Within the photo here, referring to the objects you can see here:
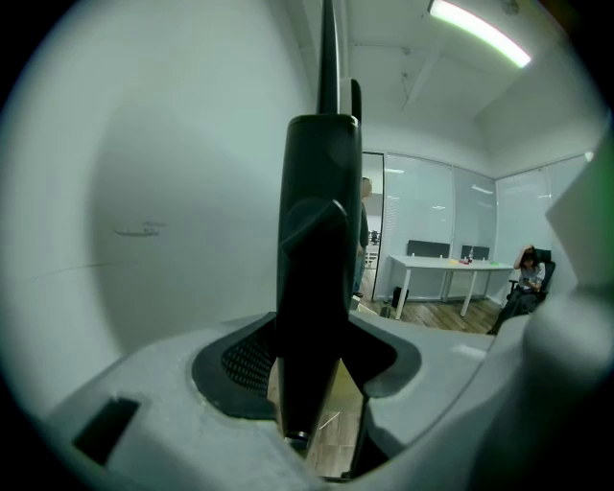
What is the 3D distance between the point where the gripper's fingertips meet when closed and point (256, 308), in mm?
880

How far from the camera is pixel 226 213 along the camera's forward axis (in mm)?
577

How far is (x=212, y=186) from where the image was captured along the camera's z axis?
1.588ft

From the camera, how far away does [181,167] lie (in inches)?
13.51

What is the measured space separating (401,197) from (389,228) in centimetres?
53.6

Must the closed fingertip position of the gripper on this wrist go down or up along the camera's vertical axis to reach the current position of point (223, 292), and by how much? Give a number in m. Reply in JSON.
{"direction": "down", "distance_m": 0.173}

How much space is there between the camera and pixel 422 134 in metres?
1.745

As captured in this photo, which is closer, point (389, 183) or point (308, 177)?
point (308, 177)

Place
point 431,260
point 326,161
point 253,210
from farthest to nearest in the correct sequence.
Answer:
point 431,260 → point 253,210 → point 326,161

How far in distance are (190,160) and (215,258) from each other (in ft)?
1.262

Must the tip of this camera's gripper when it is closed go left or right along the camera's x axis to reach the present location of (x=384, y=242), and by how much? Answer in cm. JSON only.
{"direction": "right", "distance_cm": 114.9}

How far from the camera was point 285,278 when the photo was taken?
86 mm

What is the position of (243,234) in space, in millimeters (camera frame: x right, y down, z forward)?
(-323, -43, 688)

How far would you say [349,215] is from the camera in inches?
3.10

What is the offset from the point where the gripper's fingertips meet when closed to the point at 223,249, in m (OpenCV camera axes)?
(-0.377, -0.023, 0.468)

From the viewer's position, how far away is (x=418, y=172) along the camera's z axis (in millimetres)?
1844

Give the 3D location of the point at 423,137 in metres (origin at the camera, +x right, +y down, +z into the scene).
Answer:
(1.979, -1.809, 1.750)

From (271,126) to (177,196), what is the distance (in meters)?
0.753

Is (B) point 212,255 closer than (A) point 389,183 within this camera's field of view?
Yes

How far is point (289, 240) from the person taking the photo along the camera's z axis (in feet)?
0.264

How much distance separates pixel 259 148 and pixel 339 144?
83.7 centimetres

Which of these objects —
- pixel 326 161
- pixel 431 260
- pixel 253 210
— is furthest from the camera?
pixel 431 260

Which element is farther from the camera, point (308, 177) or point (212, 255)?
point (212, 255)

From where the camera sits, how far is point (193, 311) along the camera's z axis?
0.437m

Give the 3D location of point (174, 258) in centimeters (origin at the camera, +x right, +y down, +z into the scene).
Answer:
(-42.8, 5.0, 36.5)

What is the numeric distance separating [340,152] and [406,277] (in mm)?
1924

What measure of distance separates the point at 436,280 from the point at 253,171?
2.909 metres
